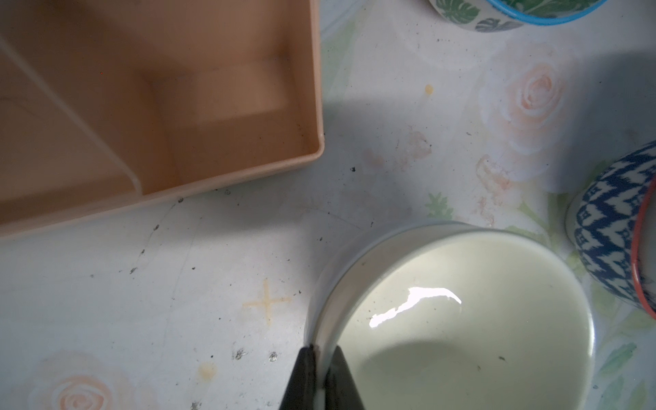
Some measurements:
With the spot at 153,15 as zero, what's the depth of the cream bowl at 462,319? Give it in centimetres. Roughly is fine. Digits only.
4

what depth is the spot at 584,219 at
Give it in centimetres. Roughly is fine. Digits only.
16

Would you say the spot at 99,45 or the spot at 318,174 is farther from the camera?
spot at 318,174

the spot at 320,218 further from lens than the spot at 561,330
Yes.

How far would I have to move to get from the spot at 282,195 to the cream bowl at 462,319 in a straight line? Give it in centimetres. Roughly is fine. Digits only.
12

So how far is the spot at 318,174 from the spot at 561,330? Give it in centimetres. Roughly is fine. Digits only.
14

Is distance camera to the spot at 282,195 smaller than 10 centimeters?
No.

